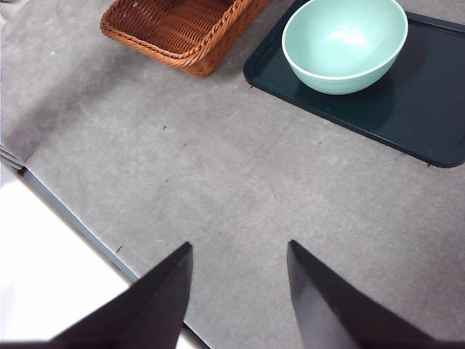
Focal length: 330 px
Input: Left or right: in which direction does the light green bowl at x=341, y=43 need to move to be horizontally centred, with the camera kept still?
Output: left
Input: Answer left or right: which side of the basket at x=187, y=34 is the hand on in the photo?
Output: right
Input: Hey, can you tell me whether the dark tray at x=410, y=112 is to the left of the gripper? Answer yes or no.
Output: No
Input: In the photo, compared with the dark tray at x=410, y=112, is the light green bowl at x=341, y=43 down or up?
Output: up
